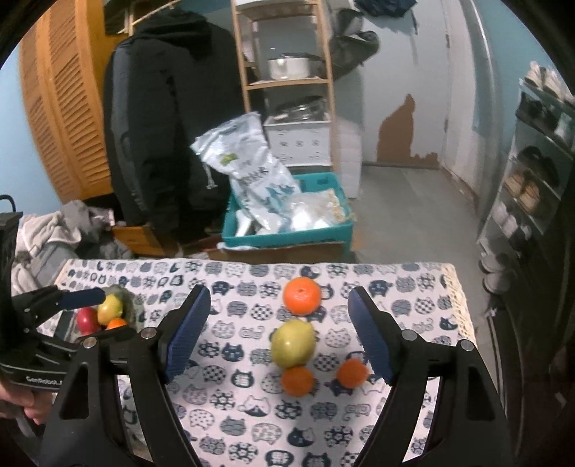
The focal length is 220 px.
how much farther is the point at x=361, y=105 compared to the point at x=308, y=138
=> Close to 18.1 cm.
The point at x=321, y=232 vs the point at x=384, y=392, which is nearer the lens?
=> The point at x=384, y=392 is closest.
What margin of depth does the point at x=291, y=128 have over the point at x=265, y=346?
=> Roughly 33.3 cm.
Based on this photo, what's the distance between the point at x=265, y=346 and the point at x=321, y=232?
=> Close to 31.9 cm.
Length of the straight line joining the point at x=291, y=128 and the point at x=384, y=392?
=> Estimated: 74.4 cm.
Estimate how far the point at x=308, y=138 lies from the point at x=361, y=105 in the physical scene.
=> Close to 45.2 cm.
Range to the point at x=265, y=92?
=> That's 86.5 cm.
